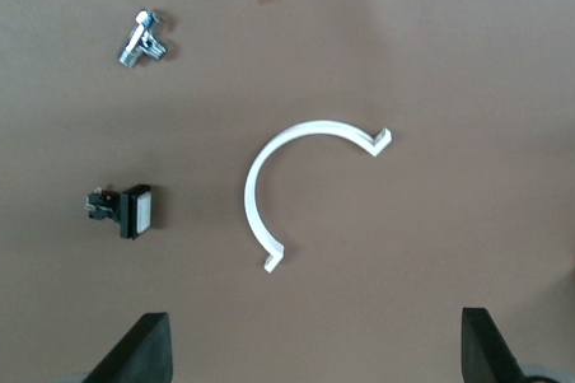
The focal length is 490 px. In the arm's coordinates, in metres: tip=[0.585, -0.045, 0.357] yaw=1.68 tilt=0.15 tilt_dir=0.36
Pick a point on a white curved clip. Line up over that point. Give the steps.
White curved clip: at (318, 127)
Where the gripper would land: (326, 113)
Gap right in the picture ≈ -0.009 m
Gap up in the picture ≈ -0.012 m
Picture right, in the arm's axes = (cos(yaw), sin(yaw)) = (cos(1.68), sin(1.68)) = (-0.109, 0.994)
Picture up, in the arm's axes = (-sin(yaw), cos(yaw)) = (-0.994, -0.109)
Move = gap right · picture right + gap up · picture up = -0.009 · (-0.109, 0.994) + (-0.012) · (-0.994, -0.109) = (0.013, -0.008) m
Target = tip + move = (0.585, -0.045) + (0.013, -0.008) = (0.598, -0.053) m
Distance to move = √(0.013² + (-0.008)²) = 0.015 m
Lined up before moving (within 0.02 m)? 0.015 < 0.02, so yes
